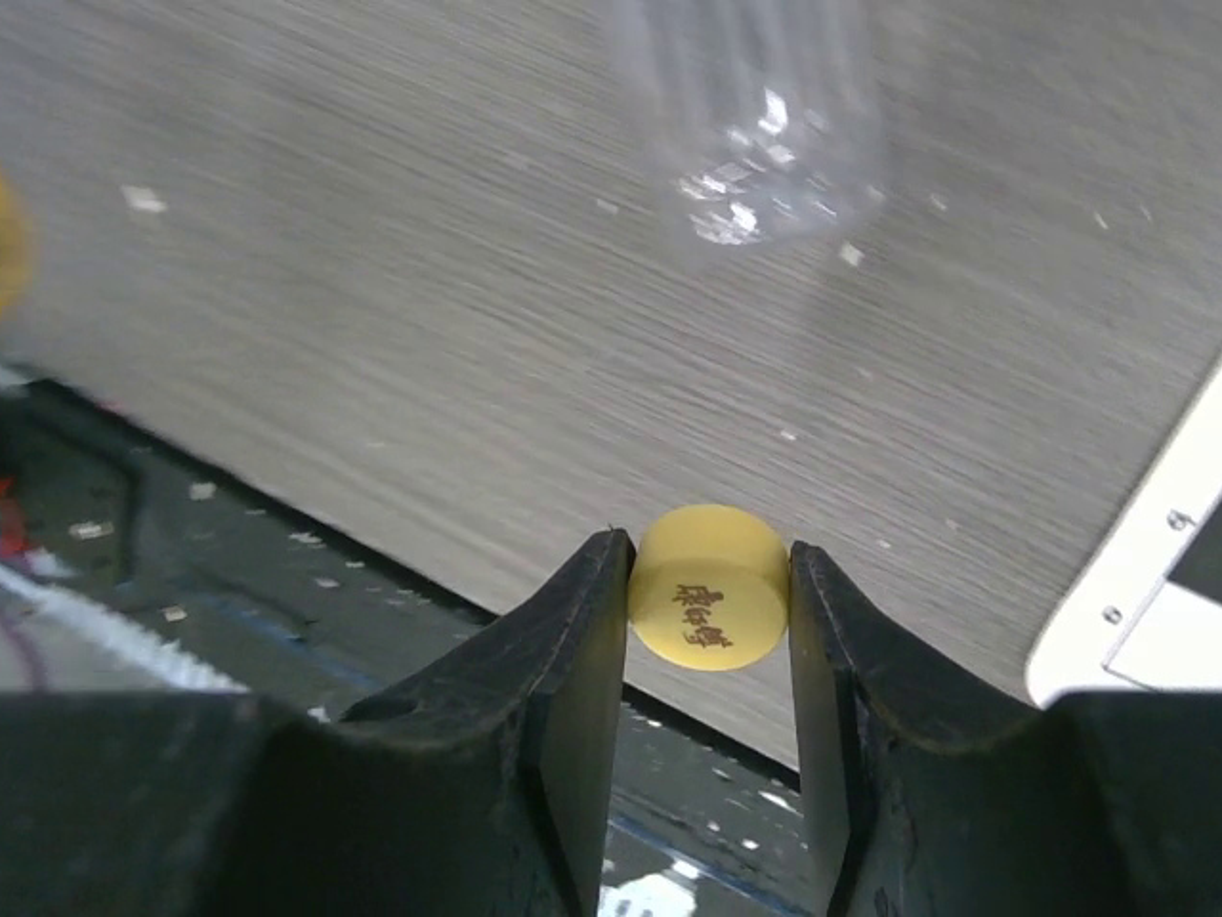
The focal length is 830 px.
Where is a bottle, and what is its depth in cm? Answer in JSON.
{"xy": [745, 71], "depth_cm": 24.1}
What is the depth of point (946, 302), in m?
0.248
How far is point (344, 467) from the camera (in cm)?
33.8
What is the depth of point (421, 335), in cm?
30.5
